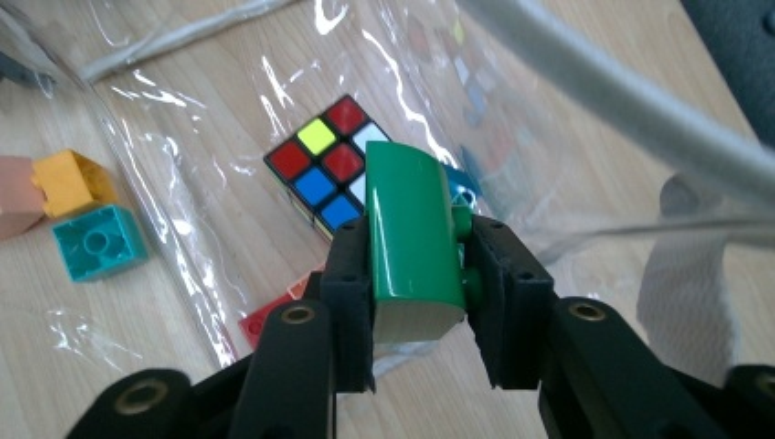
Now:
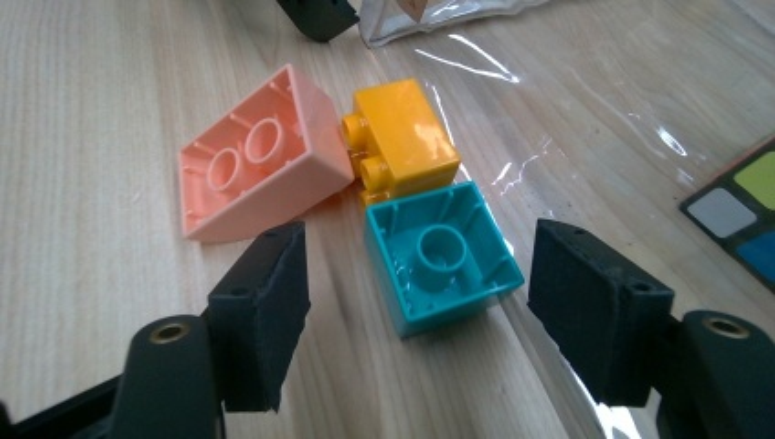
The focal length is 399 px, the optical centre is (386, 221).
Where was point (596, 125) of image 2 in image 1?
[239, 132]
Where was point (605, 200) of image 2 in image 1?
[233, 187]
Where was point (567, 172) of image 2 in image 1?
[212, 171]
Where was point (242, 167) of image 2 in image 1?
out of view
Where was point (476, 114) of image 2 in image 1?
[156, 135]
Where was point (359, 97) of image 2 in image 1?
[35, 165]
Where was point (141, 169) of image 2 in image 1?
out of view
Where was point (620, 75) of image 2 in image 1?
[266, 88]
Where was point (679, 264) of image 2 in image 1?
[269, 222]
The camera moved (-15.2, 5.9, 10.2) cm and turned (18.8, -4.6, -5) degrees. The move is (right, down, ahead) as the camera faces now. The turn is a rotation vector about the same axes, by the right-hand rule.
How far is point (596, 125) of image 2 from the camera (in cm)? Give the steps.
Same point in image 1: (239, 132)
Lens distortion: small
Corrected for the turn = (239, 132) rotated by (-18.8, 4.6, 5) degrees = (280, 254)
Shift in x = 280 - 596 = -316 px
Pixels from centre = 280 - 386 = -106 px
Depth = (focal length · move right - pixels from centre · move ahead) / shift = (399 · (-15.2) - (-106) · 10.2) / (-316) = (-6064.8 - (-1081.2)) / (-316) = -4983.6 / (-316) = 15.8 cm
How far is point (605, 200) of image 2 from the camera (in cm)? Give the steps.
Same point in image 1: (233, 187)
Lens distortion: small
Corrected for the turn = (233, 187) rotated by (-18.8, 4.6, 5) degrees = (264, 307)
Shift in x = 264 - 605 = -341 px
Pixels from centre = 264 - 386 = -122 px
Depth = (focal length · move right - pixels from centre · move ahead) / shift = (399 · (-15.2) - (-122) · 10.2) / (-341) = (-6064.8 - (-1244.4)) / (-341) = -4820.4 / (-341) = 14.1 cm
